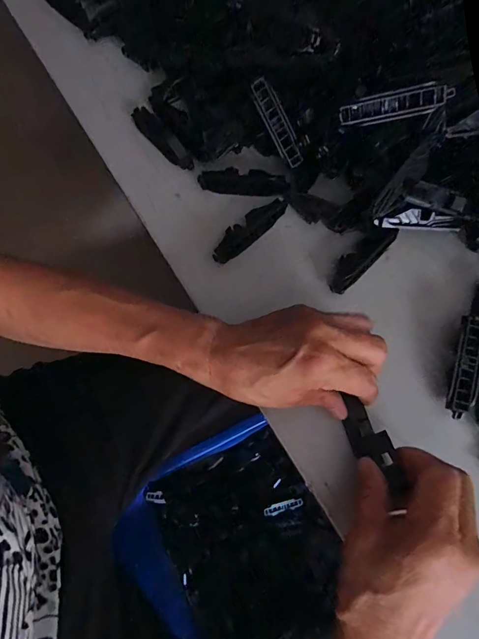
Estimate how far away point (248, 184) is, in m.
0.35
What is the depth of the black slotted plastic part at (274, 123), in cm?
33.5
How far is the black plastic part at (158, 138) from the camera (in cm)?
36.6
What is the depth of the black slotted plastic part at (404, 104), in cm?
29.4
